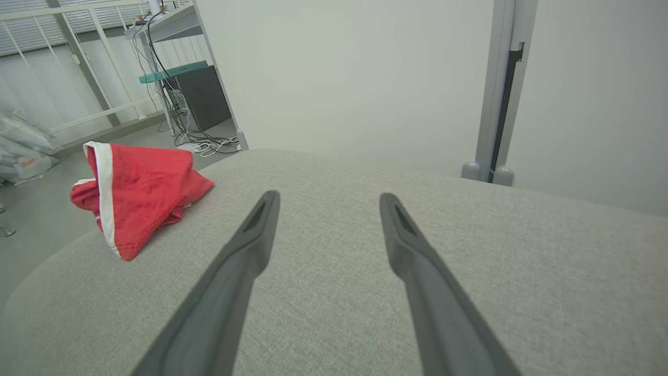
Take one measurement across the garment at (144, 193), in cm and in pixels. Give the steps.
Actual size ~ 14.0 cm
Edges: (102, 143), (170, 224)
Apparent size = sqrt((170 - 102)**2 + (224 - 143)**2) = 106 px
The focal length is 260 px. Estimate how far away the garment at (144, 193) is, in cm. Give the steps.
Distance from the camera = focal length * actual size / apparent size = 260 * 14.0 / 106 = 34.3 cm
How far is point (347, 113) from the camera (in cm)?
78.2
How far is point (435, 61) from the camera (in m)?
0.567
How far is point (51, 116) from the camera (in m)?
2.329
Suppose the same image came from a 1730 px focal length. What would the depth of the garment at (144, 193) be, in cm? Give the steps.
Distance from the camera = focal length * actual size / apparent size = 1730 * 14.0 / 106 = 228.5 cm
